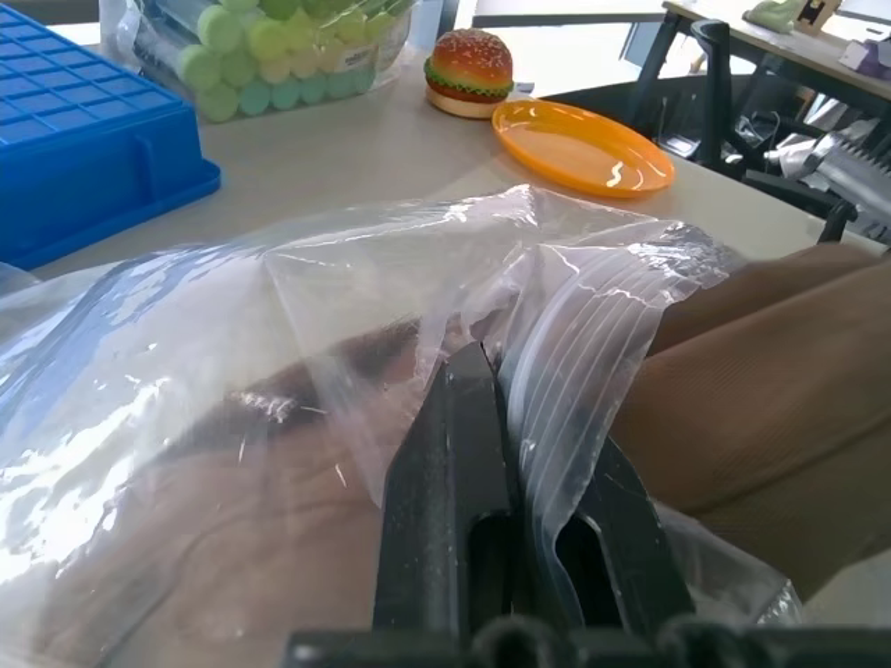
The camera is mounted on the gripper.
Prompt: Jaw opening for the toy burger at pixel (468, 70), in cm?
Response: 9.0 centimeters

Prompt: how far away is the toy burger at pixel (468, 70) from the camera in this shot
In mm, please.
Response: 555 millimeters

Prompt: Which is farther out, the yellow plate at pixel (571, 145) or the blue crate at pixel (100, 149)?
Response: the yellow plate

